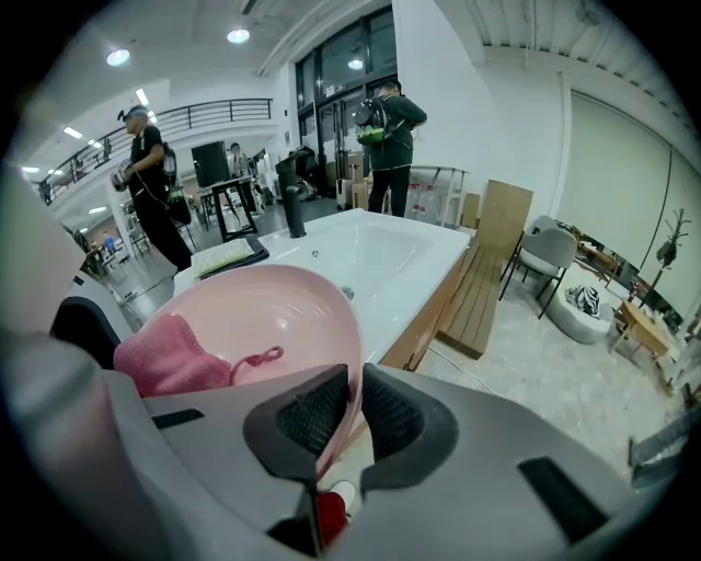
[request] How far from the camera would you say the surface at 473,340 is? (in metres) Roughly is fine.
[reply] Around 0.89 m.
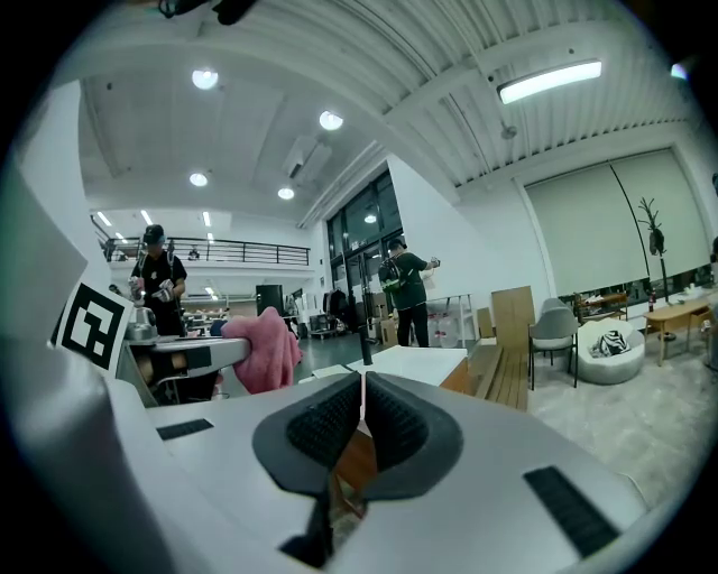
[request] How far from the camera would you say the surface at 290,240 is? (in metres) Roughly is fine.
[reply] Around 6.31 m.
